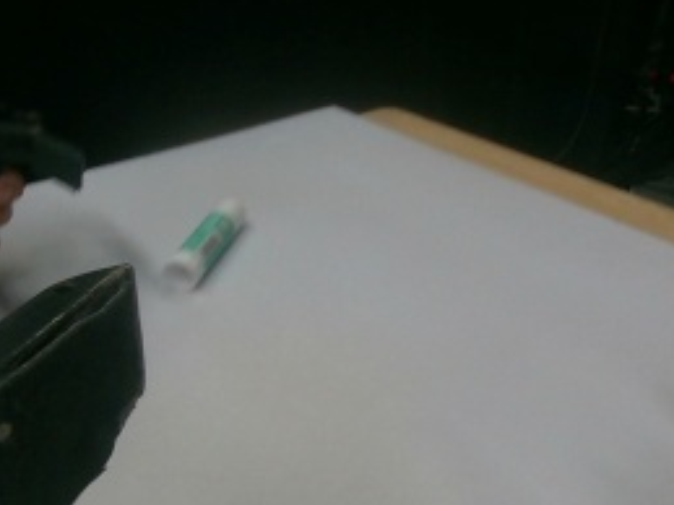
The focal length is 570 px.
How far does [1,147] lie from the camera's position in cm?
34.4

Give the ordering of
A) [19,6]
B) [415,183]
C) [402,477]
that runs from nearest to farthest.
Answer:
[402,477] < [415,183] < [19,6]

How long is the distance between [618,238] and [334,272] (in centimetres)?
22.9

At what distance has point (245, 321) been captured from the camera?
372 millimetres

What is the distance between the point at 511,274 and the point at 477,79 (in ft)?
4.480

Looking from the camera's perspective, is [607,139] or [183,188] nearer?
[183,188]

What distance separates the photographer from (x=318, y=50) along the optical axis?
1329 mm

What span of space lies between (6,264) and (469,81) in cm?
146.3

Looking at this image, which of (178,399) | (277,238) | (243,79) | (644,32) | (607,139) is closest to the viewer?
(178,399)

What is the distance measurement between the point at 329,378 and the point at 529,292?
15.7cm

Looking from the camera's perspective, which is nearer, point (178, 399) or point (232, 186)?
point (178, 399)

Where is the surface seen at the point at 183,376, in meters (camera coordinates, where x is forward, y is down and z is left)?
(0.331, 0.072, 0.089)

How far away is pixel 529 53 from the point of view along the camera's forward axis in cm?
151.3

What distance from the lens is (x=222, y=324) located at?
0.370 meters

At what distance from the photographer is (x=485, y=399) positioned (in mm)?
306

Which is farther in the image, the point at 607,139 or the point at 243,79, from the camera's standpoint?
the point at 607,139

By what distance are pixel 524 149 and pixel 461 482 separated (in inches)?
60.55

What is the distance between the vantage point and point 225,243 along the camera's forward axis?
434 millimetres

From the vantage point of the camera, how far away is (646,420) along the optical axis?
28.8cm

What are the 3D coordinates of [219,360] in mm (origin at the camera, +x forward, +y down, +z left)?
(341, 65, 70)

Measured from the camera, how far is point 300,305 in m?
0.384

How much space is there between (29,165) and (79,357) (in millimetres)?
333

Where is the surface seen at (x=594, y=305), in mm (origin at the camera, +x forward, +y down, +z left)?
(372, 36, -173)
